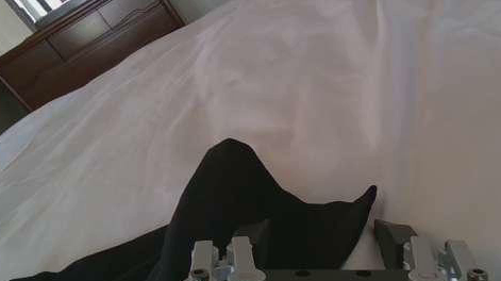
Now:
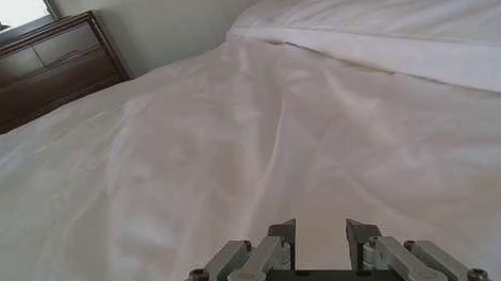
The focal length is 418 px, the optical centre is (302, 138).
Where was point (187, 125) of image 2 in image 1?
[271, 30]
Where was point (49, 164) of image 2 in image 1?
[136, 92]
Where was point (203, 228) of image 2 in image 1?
[317, 105]
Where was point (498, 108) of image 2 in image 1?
out of view
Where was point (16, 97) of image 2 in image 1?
[90, 60]
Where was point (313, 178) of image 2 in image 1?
[436, 39]
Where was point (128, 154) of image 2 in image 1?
[214, 66]
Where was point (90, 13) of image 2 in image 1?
out of view
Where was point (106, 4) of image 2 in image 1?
out of view
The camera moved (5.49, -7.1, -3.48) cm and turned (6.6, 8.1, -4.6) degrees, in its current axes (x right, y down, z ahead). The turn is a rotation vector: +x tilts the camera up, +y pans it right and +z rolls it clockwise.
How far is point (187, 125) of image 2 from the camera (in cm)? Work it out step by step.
In image 1: (271, 30)
Lens distortion: small
With the camera's turn undone = (271, 30) rotated by (-6.6, -8.1, 4.6) degrees = (219, 74)
Shift in y = 74 − 125 = -51 px
Pixels from centre = 74 − 138 = -64 px
Depth = (focal length × move down − pixels from centre × move ahead) ÷ shift = (418 × (-7.1) − (-64) × (-3.48)) ÷ (-51) = (-2967.8 − 222.72) ÷ (-51) = -3190.52 ÷ (-51) = 62.6 cm
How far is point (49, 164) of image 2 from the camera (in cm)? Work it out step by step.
In image 1: (136, 92)
Lens distortion: small
With the camera's turn undone = (136, 92) rotated by (-6.6, -8.1, 4.6) degrees = (67, 122)
Shift in y = 122 − 164 = -42 px
Pixels from centre = 122 − 138 = -16 px
Depth = (focal length × move down − pixels from centre × move ahead) ÷ shift = (418 × (-7.1) − (-16) × (-3.48)) ÷ (-42) = (-2967.8 − 55.68) ÷ (-42) = -3023.48 ÷ (-42) = 72.0 cm
